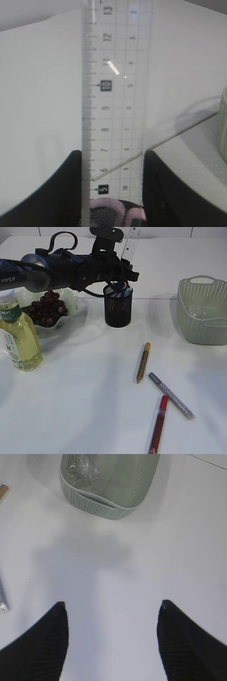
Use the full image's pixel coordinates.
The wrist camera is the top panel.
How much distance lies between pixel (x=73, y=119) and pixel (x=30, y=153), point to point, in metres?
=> 0.086
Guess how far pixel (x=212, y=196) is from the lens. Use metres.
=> 0.275
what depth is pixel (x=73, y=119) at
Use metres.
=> 0.379
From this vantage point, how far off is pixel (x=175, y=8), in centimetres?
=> 72.4
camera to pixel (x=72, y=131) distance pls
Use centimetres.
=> 36.0
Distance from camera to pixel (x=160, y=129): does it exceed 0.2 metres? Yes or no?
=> yes
